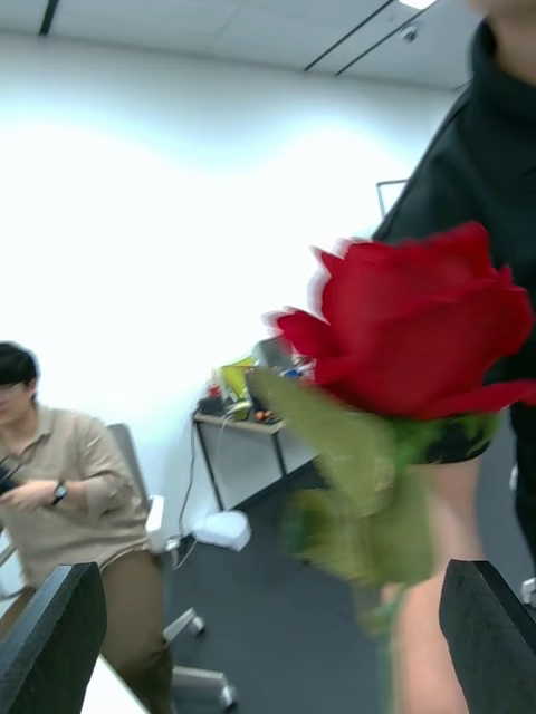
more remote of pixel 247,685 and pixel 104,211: pixel 104,211
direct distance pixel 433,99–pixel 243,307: 2.81 metres
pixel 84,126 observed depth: 2.20 metres
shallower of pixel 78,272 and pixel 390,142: pixel 78,272
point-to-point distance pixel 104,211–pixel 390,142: 2.44 metres
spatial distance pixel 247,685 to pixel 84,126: 2.57 metres
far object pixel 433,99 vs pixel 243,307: pixel 433,99
